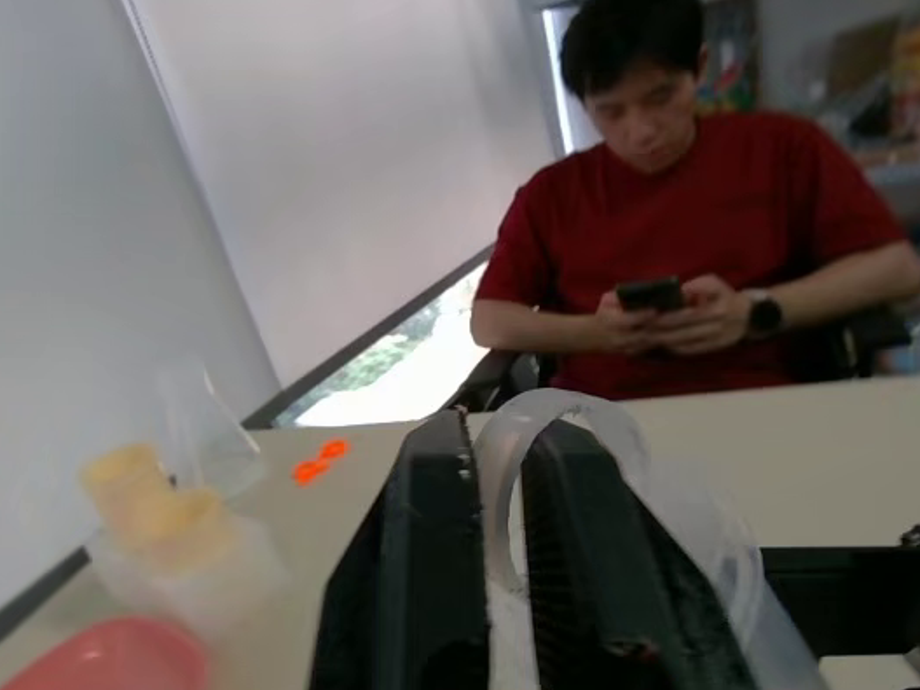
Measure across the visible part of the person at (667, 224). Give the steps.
Actual size ≈ 51.0 cm
Endpoints: (532, 352), (785, 114)
Size in pixels = √((785 − 532)² + (352 − 114)²) = 347 px
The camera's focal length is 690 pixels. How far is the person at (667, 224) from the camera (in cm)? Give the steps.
Depth = focal length × actual size / size in pixels = 690 × 51.0 / 347 = 101.4 cm
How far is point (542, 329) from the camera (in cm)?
101.2
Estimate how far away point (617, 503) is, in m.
0.07
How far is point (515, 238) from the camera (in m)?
1.10
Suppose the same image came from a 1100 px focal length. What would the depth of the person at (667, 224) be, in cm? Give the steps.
Depth = focal length × actual size / size in pixels = 1100 × 51.0 / 347 = 161.7 cm
